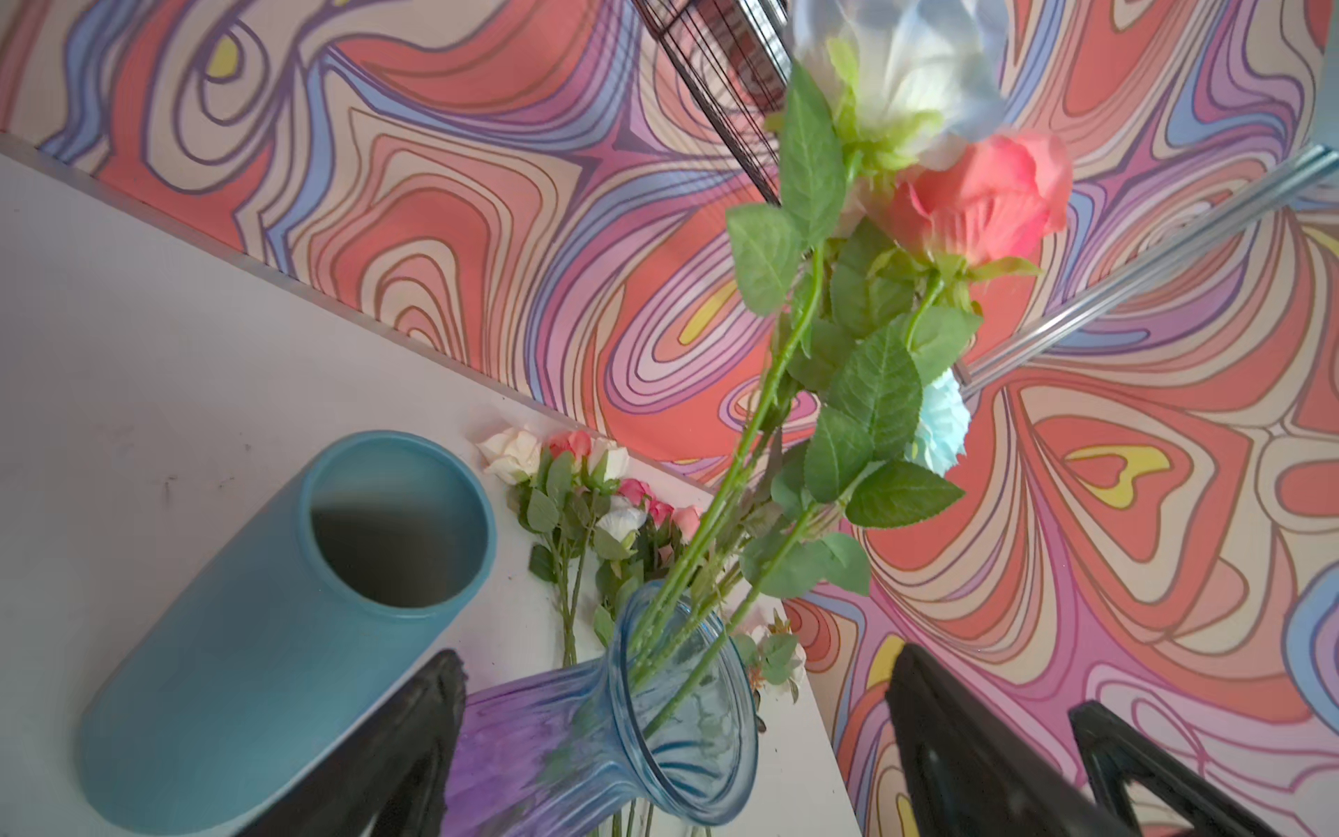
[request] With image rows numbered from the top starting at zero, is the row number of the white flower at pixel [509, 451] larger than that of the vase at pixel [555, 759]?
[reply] no
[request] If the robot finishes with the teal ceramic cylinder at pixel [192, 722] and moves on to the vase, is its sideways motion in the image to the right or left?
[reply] right
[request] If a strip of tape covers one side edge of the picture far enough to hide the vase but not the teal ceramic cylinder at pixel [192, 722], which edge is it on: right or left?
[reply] right
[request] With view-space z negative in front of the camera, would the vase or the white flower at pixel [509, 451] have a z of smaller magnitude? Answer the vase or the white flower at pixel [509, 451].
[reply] the vase
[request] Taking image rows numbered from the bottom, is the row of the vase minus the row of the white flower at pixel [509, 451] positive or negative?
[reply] negative
